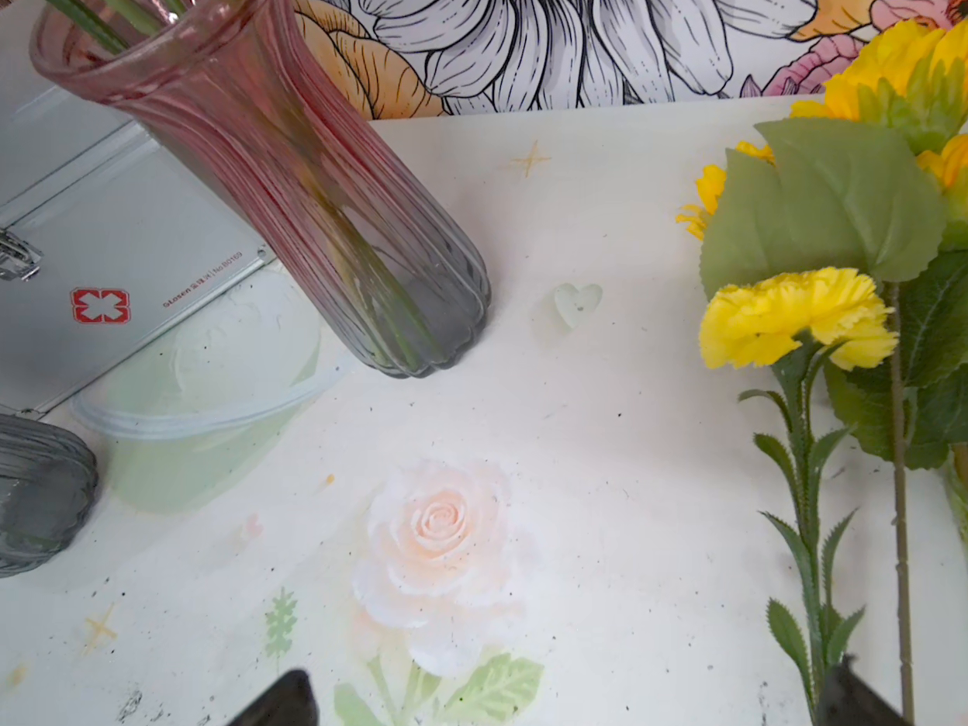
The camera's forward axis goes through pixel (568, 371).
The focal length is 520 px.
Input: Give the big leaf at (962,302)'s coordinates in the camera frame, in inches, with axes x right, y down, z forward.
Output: [6.7, -1.4, 8.8]
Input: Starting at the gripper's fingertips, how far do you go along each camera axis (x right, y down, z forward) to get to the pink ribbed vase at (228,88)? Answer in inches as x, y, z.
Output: [-4.8, -6.0, 3.6]
